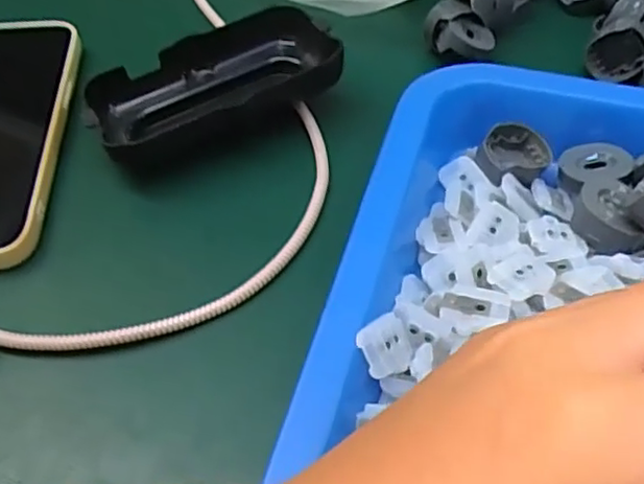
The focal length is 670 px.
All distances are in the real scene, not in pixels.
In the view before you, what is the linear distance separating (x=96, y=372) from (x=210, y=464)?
51 millimetres

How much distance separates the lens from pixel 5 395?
0.221 m

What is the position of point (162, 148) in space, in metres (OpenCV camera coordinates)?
(-0.066, -0.039, 0.279)

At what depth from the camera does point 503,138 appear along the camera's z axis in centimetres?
28.2

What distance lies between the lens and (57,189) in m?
0.276

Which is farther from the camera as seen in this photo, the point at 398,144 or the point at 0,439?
the point at 398,144

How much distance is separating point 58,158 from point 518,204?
18.9 centimetres

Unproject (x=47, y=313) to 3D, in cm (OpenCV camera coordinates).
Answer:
(-9.8, 2.5, 24.1)

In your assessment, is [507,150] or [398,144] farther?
[507,150]

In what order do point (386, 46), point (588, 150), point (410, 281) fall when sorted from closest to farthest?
1. point (410, 281)
2. point (588, 150)
3. point (386, 46)

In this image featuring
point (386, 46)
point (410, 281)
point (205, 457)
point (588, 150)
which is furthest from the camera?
point (386, 46)

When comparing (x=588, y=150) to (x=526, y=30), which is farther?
(x=526, y=30)

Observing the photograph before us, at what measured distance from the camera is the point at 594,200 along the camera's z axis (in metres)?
0.247

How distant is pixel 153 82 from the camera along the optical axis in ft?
0.989

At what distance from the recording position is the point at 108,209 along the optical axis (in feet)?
0.896

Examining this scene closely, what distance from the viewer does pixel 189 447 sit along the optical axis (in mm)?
212

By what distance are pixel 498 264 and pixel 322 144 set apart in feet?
0.334

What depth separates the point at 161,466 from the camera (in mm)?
207

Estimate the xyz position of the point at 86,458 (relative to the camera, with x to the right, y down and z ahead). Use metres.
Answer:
(-0.073, 0.066, 0.207)

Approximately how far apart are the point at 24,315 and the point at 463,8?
0.239 meters

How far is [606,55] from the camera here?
0.329 meters

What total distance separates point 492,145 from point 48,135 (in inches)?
7.32

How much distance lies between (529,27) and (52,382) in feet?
0.983
